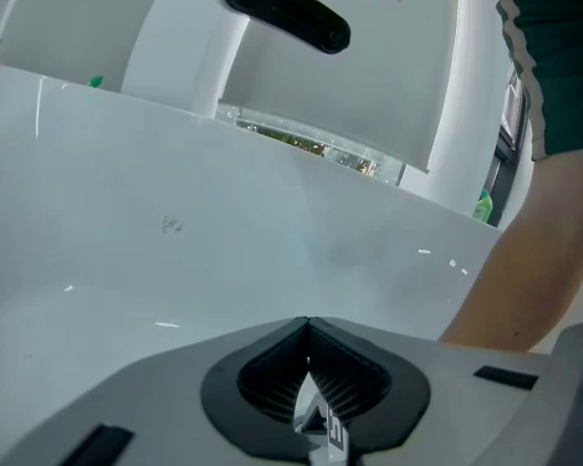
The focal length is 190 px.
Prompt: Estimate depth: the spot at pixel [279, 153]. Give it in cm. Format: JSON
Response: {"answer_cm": 30.6}

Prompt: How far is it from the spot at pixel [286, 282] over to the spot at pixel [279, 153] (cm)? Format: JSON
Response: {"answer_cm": 23.2}

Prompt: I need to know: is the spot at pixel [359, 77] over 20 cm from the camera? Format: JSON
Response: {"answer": true}

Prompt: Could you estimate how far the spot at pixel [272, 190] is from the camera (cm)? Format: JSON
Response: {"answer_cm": 31.6}

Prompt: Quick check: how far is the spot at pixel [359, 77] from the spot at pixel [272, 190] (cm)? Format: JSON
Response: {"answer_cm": 51.7}

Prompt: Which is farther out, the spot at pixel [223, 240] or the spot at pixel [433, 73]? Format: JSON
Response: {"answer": "spot at pixel [433, 73]"}

